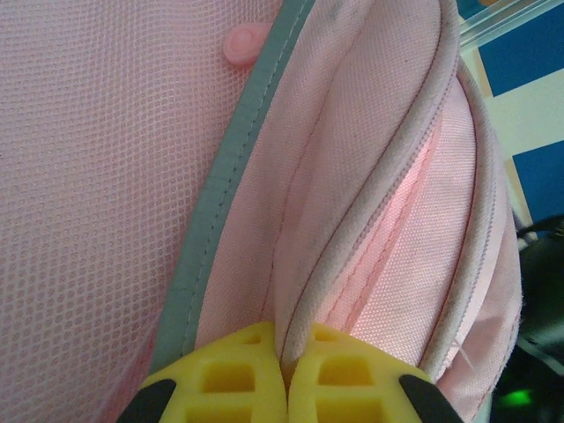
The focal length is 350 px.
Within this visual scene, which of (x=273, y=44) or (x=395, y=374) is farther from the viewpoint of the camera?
(x=273, y=44)

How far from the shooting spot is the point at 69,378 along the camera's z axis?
94mm

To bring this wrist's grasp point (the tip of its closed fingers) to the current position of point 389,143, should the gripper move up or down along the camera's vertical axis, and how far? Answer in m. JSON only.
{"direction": "up", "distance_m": 0.051}

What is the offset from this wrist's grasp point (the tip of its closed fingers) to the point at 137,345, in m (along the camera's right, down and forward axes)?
(-0.043, 0.004, 0.006)

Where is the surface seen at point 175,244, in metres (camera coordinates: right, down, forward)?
(-0.033, 0.010, 0.106)

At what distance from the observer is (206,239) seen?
3.82 inches

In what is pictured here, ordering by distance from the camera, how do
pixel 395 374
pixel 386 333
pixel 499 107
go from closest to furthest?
1. pixel 395 374
2. pixel 386 333
3. pixel 499 107

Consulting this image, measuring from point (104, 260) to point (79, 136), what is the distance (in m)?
0.041

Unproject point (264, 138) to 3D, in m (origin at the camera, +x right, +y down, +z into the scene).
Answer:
(-0.005, -0.022, 0.106)

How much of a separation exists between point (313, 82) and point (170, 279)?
0.073 m

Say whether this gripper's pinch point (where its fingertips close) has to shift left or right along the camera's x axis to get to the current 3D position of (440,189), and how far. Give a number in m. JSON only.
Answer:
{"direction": "right", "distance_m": 0.045}

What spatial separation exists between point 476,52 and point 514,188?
25.6 centimetres

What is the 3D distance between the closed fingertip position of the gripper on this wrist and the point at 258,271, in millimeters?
20

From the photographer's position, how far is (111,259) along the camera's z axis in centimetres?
10.3

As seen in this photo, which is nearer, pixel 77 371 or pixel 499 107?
pixel 77 371

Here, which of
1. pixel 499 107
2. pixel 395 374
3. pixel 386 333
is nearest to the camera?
pixel 395 374

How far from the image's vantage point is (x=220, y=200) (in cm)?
10.0

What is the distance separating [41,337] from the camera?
0.094 meters

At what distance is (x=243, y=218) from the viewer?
0.103m

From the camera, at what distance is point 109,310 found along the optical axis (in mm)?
100

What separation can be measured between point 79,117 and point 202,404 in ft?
0.320

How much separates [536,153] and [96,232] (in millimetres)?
686

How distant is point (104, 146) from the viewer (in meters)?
0.111

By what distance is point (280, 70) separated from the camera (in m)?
0.108

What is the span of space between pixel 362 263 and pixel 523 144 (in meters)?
0.647

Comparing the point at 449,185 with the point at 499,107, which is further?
the point at 499,107

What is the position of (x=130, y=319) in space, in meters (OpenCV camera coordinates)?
(-0.044, 0.032, 0.100)
